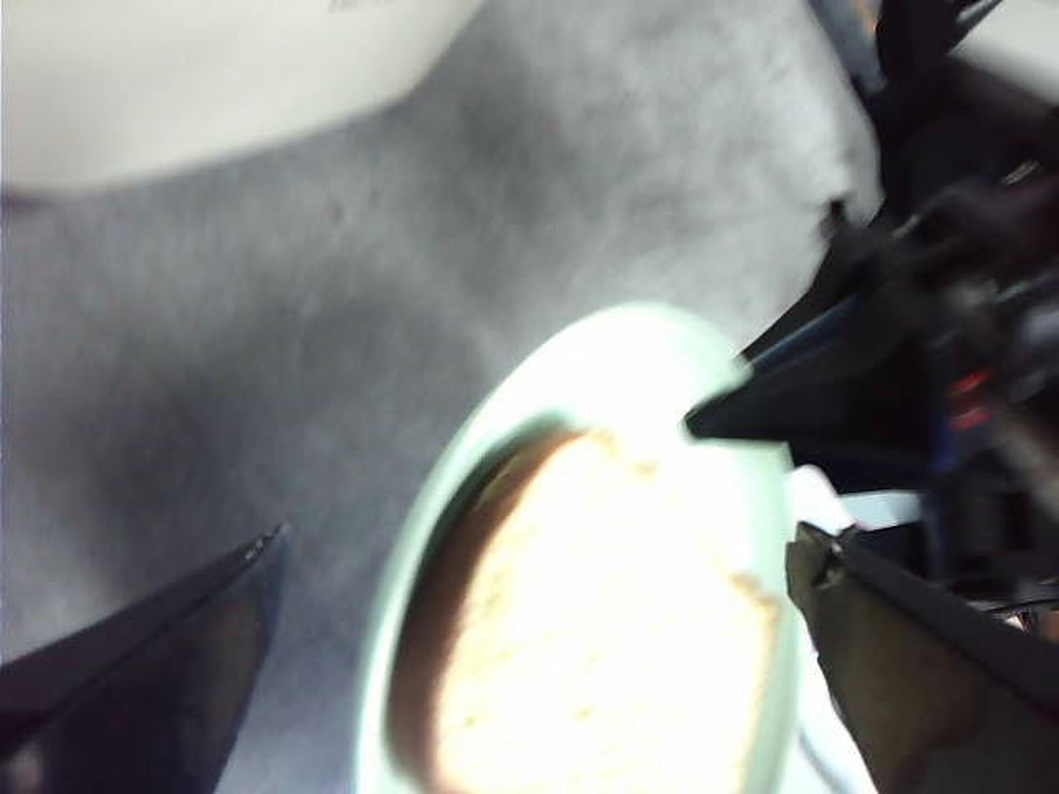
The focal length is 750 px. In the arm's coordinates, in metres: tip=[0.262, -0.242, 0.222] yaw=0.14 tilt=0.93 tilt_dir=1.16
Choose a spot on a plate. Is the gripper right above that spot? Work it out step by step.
Plate: pixel (416, 563)
Spot straight below the gripper: (492, 563)
Offset right in the image ≈ -0.013 m
Offset up in the image ≈ 0.000 m
Image right, in the arm's axes = (cos(yaw), sin(yaw)) = (cos(0.14), sin(0.14)) = (0.990, 0.140)
Image up, in the arm's axes = (-sin(yaw), cos(yaw)) = (-0.140, 0.990)
Move = offset right × image right + offset up × image up = -0.013 × (0.990, 0.140) + 0.000 × (-0.140, 0.990) = (-0.013, -0.002) m
New position = tip + move = (0.262, -0.242) + (-0.013, -0.002) = (0.249, -0.244) m
Length of the move = √((-0.013)² + (-0.002)²) = 0.013 m
Lined up (within 0.02 m)? 0.013 < 0.02, so yes
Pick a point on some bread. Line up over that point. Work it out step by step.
Bread: pixel (598, 647)
Spot straight below the gripper: (492, 563)
Offset right in the image ≈ 0.031 m
Offset up in the image ≈ -0.014 m
Image right, in the arm's axes = (cos(yaw), sin(yaw)) = (cos(0.14), sin(0.14)) = (0.990, 0.140)
Image up, in the arm's axes = (-sin(yaw), cos(yaw)) = (-0.140, 0.990)
Move = offset right × image right + offset up × image up = 0.031 × (0.990, 0.140) + (-0.014) × (-0.140, 0.990) = (0.033, -0.010) m
New position = tip + move = (0.262, -0.242) + (0.033, -0.010) = (0.295, -0.252) m
Length of the move = √(0.033² + (-0.010)²) = 0.034 m
Already lined up (within 0.02 m)? 0.034 ≥ 0.02, so no
